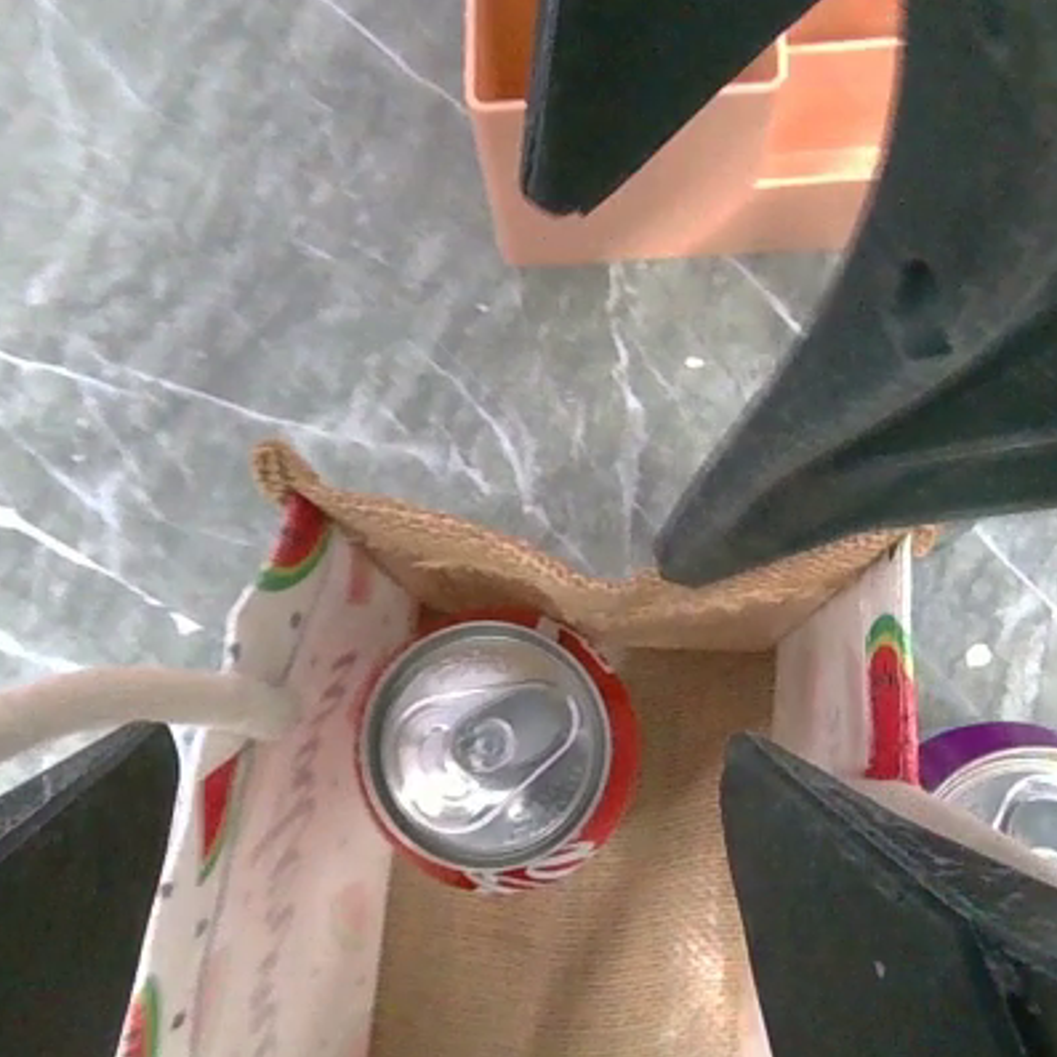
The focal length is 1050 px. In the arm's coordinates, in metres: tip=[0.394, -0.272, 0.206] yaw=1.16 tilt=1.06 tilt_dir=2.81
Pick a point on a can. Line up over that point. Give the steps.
Can: at (499, 728)
Going straight down, the gripper lands at: (522, 779)
Offset right in the picture ≈ -0.005 m
Offset up in the picture ≈ 0.011 m
Picture right, in the arm's axes = (cos(yaw), sin(yaw)) = (cos(1.16), sin(1.16)) = (0.399, 0.917)
Picture up, in the arm's axes = (-sin(yaw), cos(yaw)) = (-0.917, 0.399)
Move = offset right × picture right + offset up × picture up = -0.005 × (0.399, 0.917) + 0.011 × (-0.917, 0.399) = (-0.012, 0.000) m
Goal = tip + move = (0.394, -0.272) + (-0.012, 0.000) = (0.382, -0.272) m
Length of the move = √((-0.012)² + 0.000²) = 0.012 m
Lined up already (within 0.02 m)? 0.012 < 0.02, so yes
